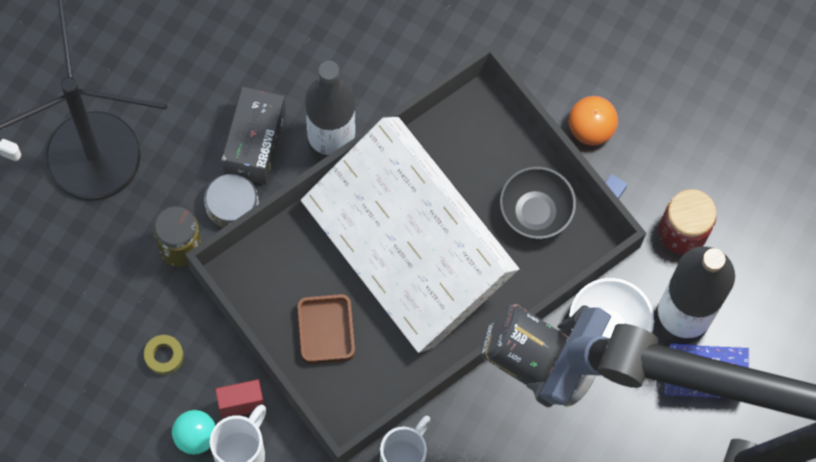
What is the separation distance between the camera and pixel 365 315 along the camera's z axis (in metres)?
3.263

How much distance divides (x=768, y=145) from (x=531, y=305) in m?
0.478

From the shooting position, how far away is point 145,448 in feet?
10.470

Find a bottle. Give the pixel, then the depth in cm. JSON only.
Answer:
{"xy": [695, 295], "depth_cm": 303.6}

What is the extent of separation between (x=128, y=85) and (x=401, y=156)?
1.642 feet

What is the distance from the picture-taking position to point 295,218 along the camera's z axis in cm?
331.1

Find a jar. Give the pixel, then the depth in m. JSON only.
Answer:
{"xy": [526, 348], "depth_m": 2.850}

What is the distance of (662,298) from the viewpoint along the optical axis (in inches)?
125.80

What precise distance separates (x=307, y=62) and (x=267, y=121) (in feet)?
0.541

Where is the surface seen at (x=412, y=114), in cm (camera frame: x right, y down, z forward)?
(0.7, -18.9, 333.5)

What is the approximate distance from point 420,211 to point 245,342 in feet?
1.129

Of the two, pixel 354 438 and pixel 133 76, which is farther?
pixel 133 76

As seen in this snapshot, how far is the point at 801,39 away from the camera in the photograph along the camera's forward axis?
11.259 feet

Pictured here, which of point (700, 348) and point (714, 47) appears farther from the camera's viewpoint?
point (714, 47)

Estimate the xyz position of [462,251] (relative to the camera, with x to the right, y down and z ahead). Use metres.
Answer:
(0.083, 0.032, 3.156)

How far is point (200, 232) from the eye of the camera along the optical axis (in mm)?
3303

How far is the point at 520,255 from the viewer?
10.825 feet

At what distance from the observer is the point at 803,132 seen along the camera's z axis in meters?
3.380
